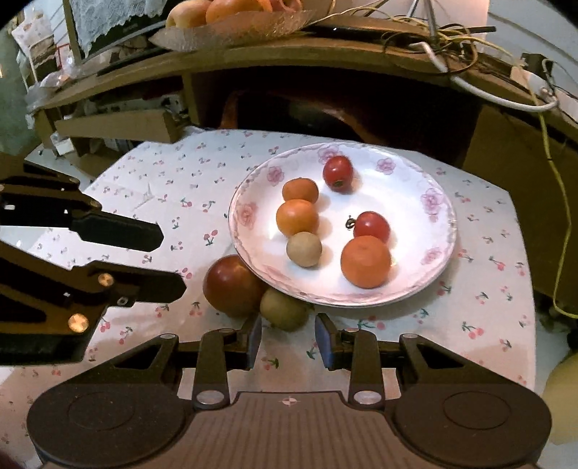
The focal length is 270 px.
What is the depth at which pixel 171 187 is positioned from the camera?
0.29m

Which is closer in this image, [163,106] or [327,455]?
[327,455]

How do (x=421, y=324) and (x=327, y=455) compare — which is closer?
(x=327, y=455)

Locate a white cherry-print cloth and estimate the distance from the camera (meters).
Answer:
[180,173], 0.311 meters

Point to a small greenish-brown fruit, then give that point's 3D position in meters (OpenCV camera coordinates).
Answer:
[284,308], at (-0.005, 0.034, 0.166)

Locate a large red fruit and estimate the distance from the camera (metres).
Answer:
(231, 284), 0.167 metres

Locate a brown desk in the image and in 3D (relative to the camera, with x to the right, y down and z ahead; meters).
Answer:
(289, 54), at (-0.003, -0.226, 0.241)

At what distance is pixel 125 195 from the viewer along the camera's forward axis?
0.964ft

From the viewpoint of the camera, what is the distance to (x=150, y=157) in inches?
13.90

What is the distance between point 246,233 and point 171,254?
81 millimetres

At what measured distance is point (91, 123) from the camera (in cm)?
44.3

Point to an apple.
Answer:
(231, 18)

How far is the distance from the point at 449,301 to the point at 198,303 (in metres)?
0.19

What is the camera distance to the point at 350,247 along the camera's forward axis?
177 millimetres

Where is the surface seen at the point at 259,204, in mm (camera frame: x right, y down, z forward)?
(-28, -44, 232)

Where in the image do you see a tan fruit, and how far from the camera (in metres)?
[303,248], 0.187 metres

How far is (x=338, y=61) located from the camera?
0.23m

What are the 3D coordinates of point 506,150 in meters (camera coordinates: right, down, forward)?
(0.252, -0.121, 0.221)

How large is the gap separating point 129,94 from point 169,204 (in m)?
0.38

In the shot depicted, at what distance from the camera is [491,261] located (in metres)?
0.19

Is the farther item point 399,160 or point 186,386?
point 399,160

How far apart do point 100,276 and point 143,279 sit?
0.92 inches

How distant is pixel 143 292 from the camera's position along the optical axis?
116 millimetres
